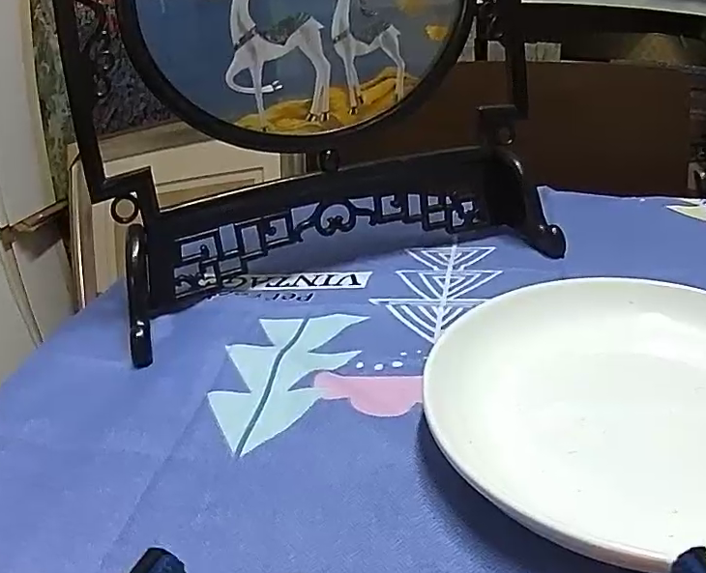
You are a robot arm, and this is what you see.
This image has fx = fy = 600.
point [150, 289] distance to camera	50.0 centimetres
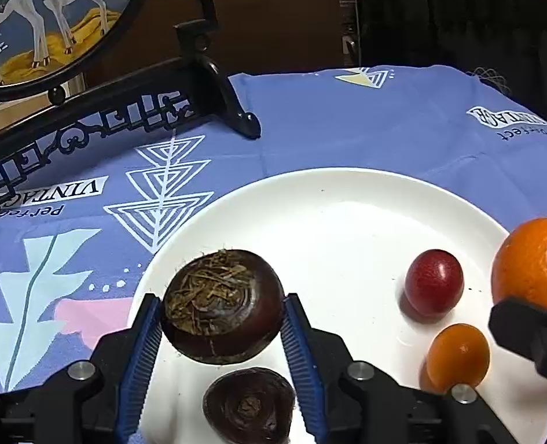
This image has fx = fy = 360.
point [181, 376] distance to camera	17.2 centimetres
